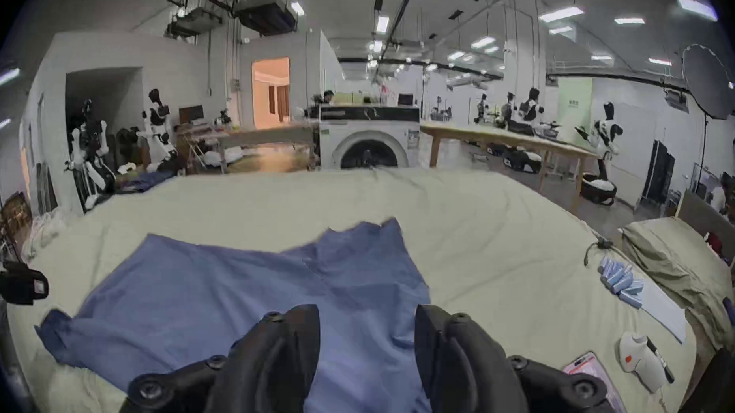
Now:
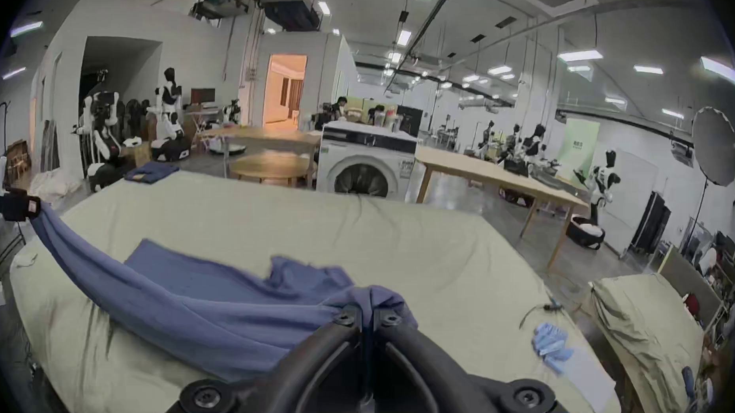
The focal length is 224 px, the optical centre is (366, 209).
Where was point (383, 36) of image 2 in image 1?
[362, 28]
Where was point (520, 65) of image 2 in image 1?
[503, 34]
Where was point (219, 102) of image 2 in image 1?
[208, 118]
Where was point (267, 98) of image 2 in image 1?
[256, 108]
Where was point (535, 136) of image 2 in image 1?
[530, 100]
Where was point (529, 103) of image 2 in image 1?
[518, 71]
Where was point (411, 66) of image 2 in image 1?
[394, 53]
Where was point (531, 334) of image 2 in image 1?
[598, 271]
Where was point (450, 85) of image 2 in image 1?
[435, 67]
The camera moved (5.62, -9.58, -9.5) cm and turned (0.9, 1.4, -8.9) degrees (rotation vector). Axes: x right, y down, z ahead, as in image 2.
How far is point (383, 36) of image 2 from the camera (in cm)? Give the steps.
Same point in image 1: (362, 28)
Lens distortion: too large to triangulate
Estimated depth ~ 661.7 cm
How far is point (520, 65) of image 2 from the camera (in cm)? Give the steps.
Same point in image 1: (503, 34)
Lens distortion: too large to triangulate
Estimated depth ~ 510.4 cm
